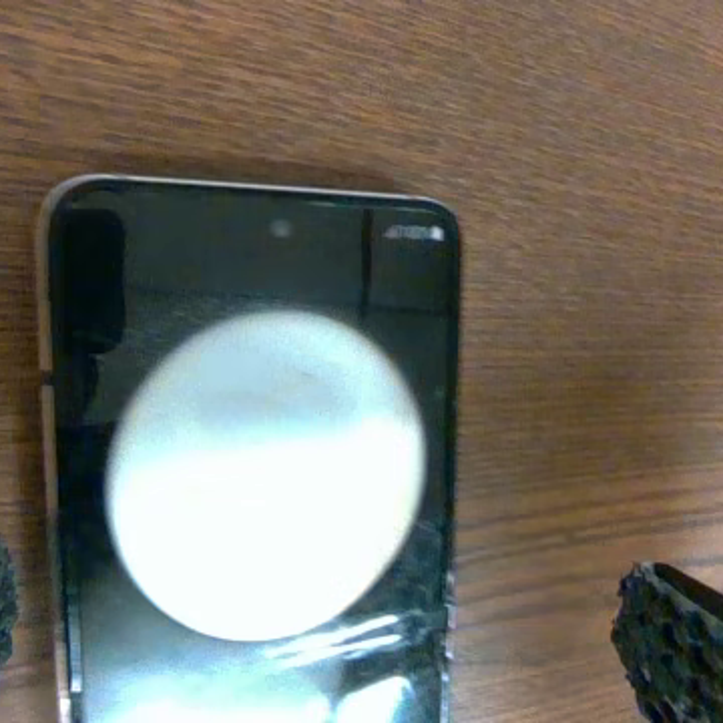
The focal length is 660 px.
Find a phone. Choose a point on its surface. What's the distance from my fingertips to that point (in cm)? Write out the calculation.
Where the fingertips would meet: pixel (324, 594), depth ≈ 9.5 cm
Phone: pixel (183, 262), depth ≈ 10.0 cm
Ahead = object depth - fingertip depth = 10.0 - 9.5 = 0.5 cm
Right of the fingertips ≈ -2.2 cm
Down from the fingertips ≈ -4.9 cm
Distance = √(ahead² + right² + down²) = √(0.5² + (-2.2)² + (-4.9)²) = 5.4 cm
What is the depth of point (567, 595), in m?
0.153
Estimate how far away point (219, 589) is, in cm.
10.8
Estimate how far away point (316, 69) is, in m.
0.115
